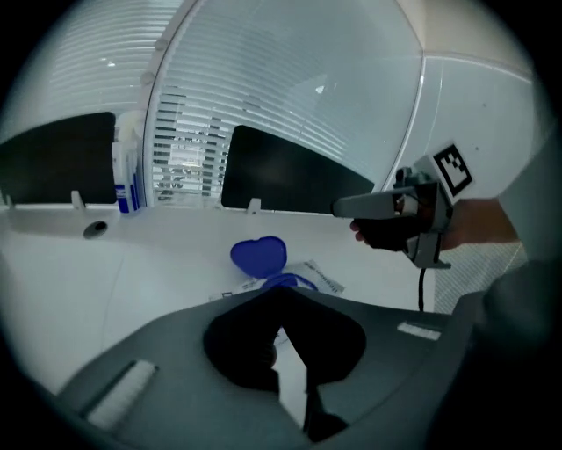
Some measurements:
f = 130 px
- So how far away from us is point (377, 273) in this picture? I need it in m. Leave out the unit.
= 0.346
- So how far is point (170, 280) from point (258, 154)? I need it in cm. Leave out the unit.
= 34.4
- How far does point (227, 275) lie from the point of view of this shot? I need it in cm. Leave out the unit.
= 21.5
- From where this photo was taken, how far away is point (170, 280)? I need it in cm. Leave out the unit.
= 16.5
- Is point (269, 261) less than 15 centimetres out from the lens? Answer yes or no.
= No.
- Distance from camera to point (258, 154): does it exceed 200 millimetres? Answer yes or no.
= Yes.
